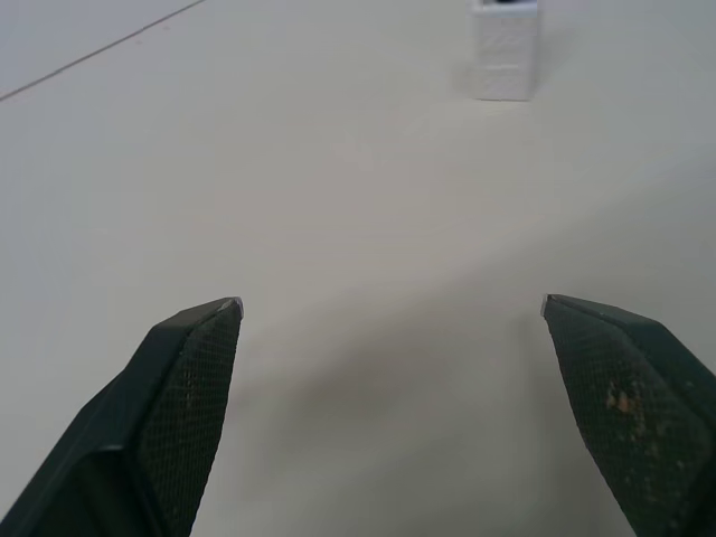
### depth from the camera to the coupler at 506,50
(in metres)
0.155 m

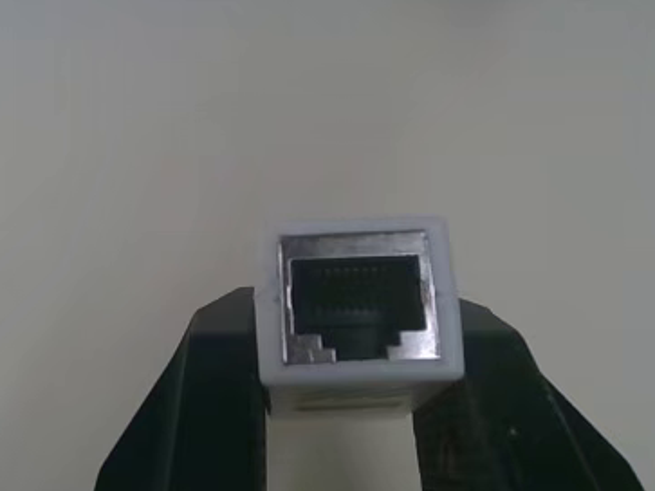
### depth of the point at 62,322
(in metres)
0.131 m

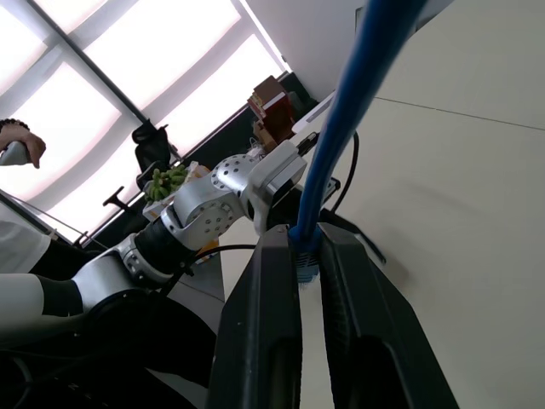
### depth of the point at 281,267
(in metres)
0.070 m

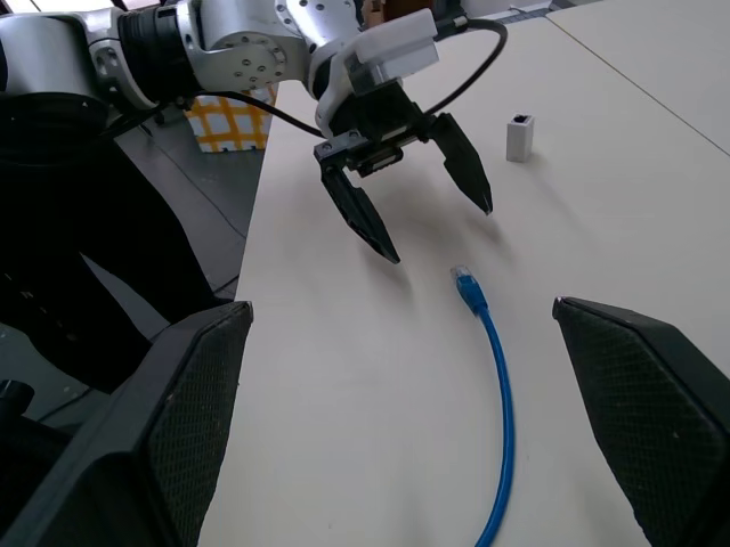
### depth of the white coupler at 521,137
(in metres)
0.370 m

